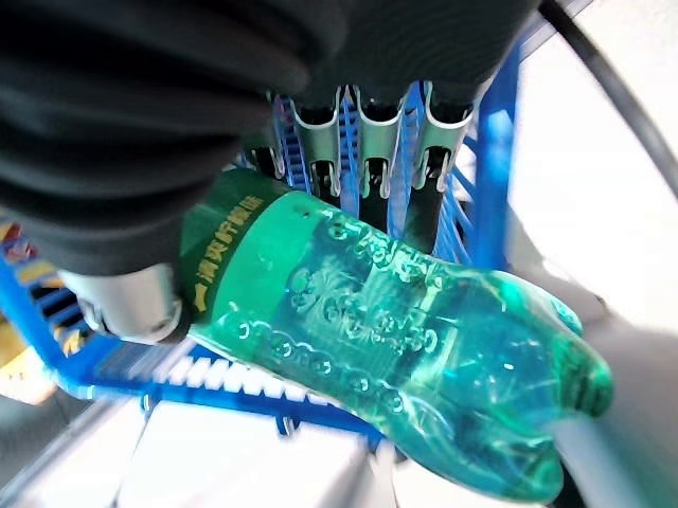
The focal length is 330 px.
<question>What's the camera depth reading for pixel (256, 184)?</question>
<answer>10.6 centimetres</answer>
<question>Find the distance between pixel (392, 322) and the camera.</question>
<answer>9.4 centimetres</answer>
<question>Please tell me the depth of pixel (477, 32) as seen from the camera.</question>
<answer>6.4 centimetres</answer>
<question>Depth comparison between pixel (505, 312) and pixel (436, 131): which is farther?</question>
<answer>Pixel (436, 131)</answer>
<question>Between pixel (505, 312) and pixel (392, 322), what's the distance?</question>
<answer>3.0 centimetres</answer>
<question>Find the real distance, not the image one, between pixel (477, 32) and pixel (369, 39).</question>
<answer>2.1 centimetres</answer>
<question>Estimate depth: pixel (369, 39).</question>
<answer>6.4 centimetres</answer>
<question>Estimate the distance from the camera to pixel (197, 245).</question>
<answer>9.8 centimetres</answer>
